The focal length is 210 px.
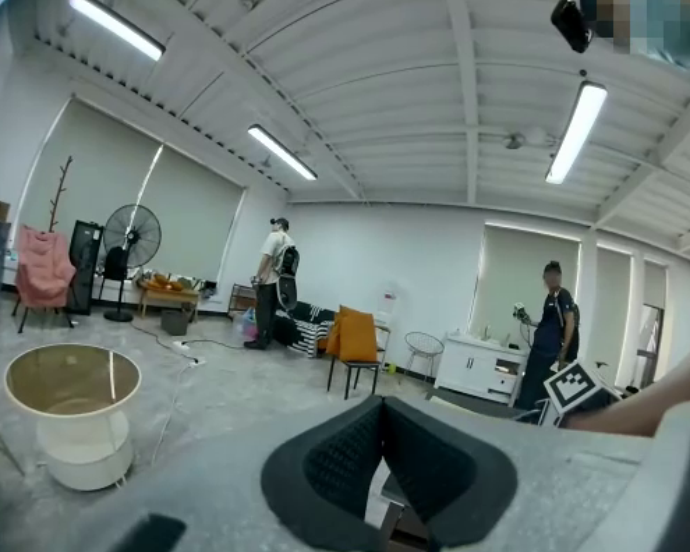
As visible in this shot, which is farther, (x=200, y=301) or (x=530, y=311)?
(x=200, y=301)

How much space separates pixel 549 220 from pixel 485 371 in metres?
2.598

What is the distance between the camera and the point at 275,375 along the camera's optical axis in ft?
7.004

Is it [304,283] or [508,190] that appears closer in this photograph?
[508,190]

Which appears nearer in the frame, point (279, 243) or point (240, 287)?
point (279, 243)

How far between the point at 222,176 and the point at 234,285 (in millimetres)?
2151

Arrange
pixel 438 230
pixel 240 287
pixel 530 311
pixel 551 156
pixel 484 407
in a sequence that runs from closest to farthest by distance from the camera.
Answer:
pixel 484 407 < pixel 551 156 < pixel 530 311 < pixel 438 230 < pixel 240 287

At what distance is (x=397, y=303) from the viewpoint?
10.526ft

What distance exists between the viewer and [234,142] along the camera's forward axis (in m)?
3.267

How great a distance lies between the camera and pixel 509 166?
78.14 inches

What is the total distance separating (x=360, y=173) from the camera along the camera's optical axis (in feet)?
11.136

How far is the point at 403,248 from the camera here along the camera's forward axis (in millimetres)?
3402

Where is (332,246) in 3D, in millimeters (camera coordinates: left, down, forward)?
(247, -581, 4104)

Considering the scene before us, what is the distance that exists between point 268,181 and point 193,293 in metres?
2.749

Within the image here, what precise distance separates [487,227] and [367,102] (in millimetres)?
2471

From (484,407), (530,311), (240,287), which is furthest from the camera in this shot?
(240,287)

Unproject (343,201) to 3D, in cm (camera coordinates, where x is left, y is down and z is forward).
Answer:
(5.2, -153.5, 427.5)

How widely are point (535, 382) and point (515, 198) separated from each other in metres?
2.611

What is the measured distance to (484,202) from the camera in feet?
8.795

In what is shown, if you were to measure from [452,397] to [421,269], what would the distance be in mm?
2812

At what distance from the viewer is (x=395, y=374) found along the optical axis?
284.5 cm

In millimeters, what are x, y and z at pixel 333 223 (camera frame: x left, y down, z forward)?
(235, -1051, 4235)

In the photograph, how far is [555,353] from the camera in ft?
3.826
